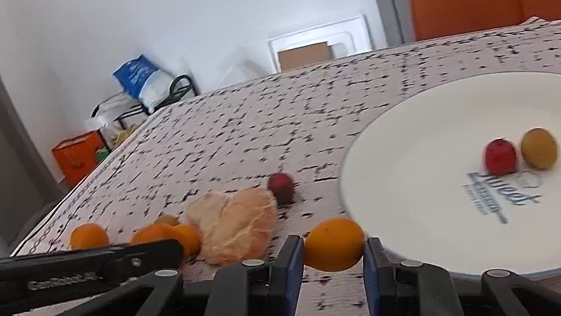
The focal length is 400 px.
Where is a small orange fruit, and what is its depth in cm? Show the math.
Pixel: (335, 241)
Edge pixels: (334, 218), (334, 271)
Apparent size = 271 - 218 = 53 px
True size ~ 1.8 cm
Distance = focal length * true size / apparent size = 400 * 1.8 / 53 = 13.6 cm
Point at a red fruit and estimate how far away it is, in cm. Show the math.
Pixel: (499, 154)
Edge pixels: (497, 138), (503, 175)
Apparent size = sqrt((503 - 497)**2 + (175 - 138)**2) = 37 px
True size ~ 2.4 cm
Distance = focal length * true size / apparent size = 400 * 2.4 / 37 = 25.9 cm
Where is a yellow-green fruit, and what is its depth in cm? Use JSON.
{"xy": [538, 147], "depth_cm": 23.4}
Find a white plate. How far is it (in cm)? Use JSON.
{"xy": [416, 185], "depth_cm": 26.6}
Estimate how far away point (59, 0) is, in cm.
179.4
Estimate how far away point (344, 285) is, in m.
0.218
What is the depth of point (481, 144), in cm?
28.3
